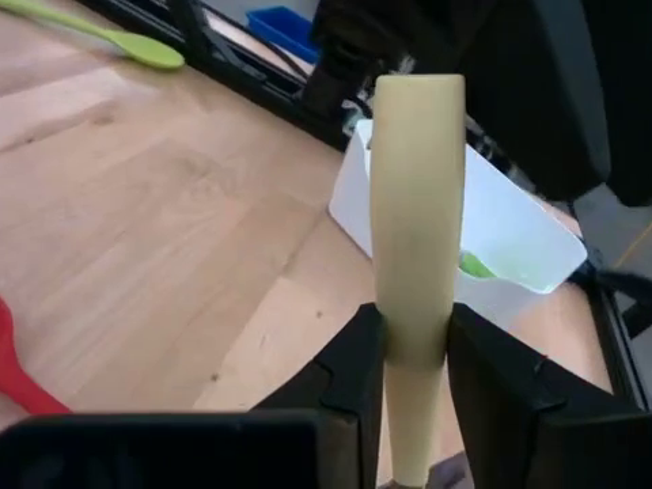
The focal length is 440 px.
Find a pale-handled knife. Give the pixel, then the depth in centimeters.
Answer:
[417,294], 9.3 centimeters

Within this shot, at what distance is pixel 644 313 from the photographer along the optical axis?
463mm

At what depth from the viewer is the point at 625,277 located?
44.6cm

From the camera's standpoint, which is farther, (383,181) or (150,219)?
(150,219)

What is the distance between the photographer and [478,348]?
7.7 centimetres

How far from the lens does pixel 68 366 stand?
0.720 feet

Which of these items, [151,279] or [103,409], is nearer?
[103,409]

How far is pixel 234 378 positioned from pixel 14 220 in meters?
0.155

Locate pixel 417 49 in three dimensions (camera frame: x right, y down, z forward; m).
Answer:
(0.022, -0.046, 0.102)

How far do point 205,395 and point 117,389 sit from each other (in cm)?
4.1

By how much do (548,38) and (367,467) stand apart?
0.076 metres

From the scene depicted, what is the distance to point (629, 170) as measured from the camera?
8.0 cm

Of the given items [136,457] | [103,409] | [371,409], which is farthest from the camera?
[103,409]

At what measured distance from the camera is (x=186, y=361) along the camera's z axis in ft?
0.795

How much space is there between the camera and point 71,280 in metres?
0.252

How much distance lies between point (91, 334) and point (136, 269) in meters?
0.050

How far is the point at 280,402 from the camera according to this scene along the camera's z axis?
61 millimetres

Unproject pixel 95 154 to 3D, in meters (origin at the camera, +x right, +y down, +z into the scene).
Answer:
(-0.163, -0.064, 0.330)
